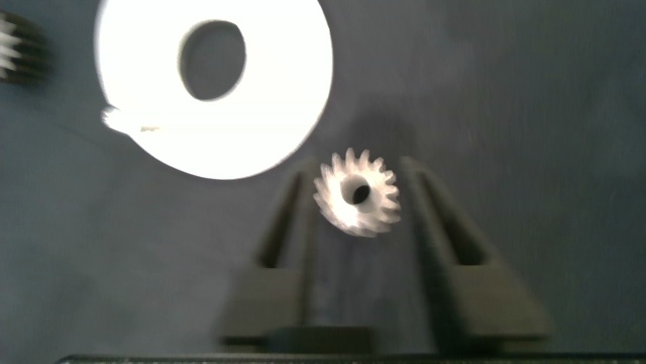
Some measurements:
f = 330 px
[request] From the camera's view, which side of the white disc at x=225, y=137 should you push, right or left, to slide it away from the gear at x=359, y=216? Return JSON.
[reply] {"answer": "right"}
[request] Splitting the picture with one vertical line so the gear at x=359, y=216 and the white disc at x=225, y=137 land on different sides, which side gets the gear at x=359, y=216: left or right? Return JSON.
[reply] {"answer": "right"}
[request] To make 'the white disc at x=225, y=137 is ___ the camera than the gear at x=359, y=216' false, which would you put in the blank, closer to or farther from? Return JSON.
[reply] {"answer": "closer to"}
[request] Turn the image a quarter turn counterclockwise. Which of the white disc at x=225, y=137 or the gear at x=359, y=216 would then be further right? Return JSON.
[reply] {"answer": "the gear"}
